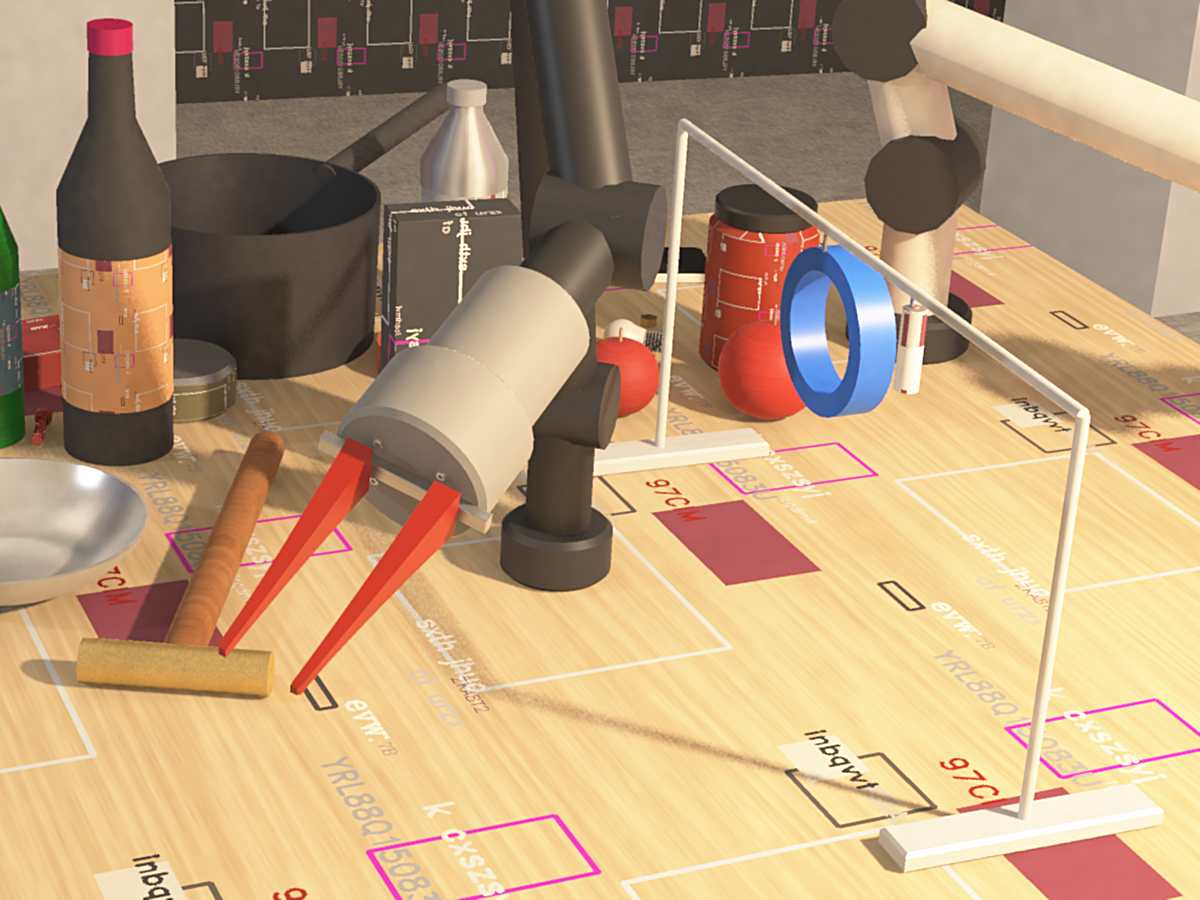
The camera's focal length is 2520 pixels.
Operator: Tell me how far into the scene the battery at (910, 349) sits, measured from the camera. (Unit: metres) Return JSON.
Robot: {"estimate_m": 1.42}
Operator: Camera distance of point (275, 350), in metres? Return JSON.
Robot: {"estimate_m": 1.88}
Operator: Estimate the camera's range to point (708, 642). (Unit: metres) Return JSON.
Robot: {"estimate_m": 1.55}
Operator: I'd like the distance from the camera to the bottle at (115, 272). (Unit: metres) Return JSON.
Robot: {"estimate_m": 1.68}
